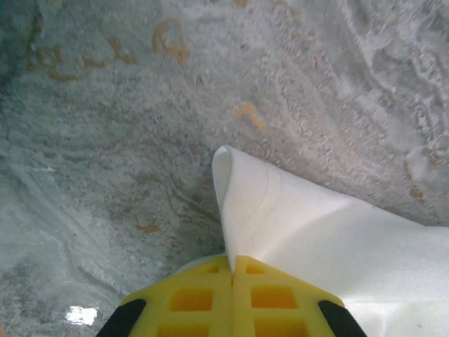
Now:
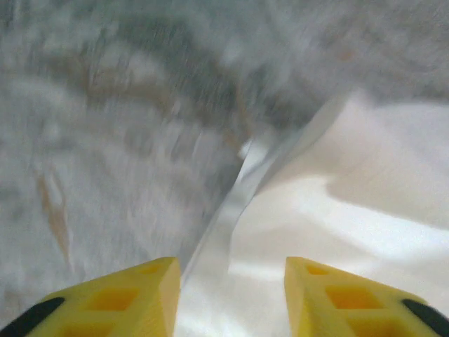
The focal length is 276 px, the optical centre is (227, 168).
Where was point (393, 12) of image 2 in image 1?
[213, 159]
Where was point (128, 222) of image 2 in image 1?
out of view
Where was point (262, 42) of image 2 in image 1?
[15, 227]
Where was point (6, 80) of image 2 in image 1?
out of view
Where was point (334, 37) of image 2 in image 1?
[130, 205]
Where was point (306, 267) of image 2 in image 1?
on the gripper
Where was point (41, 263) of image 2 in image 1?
out of view
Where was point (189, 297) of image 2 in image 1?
out of view
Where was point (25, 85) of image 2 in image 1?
out of view
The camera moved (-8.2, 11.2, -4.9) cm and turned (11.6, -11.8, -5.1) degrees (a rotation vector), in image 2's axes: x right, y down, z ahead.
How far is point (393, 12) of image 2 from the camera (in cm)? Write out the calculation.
In image 1: (213, 159)
Lens distortion: small
Without the rotation = (213, 159) rotated by (-11.6, 11.8, 5.1) degrees = (269, 217)
Parallax in y = 217 - 12 = 205 px
Pixels from centre = 217 - 168 = 49 px
Depth = (focal length * move down - pixels from centre * move ahead) / parallax = (276 * 11.2 - 49 * (-4.9)) / 205 = (3091.2 - (-240.1)) / 205 = 3331.3 / 205 = 16.3 cm
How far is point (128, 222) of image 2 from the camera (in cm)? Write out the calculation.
In image 1: out of view, so can't triangulate
Depth ≈ 15.6 cm
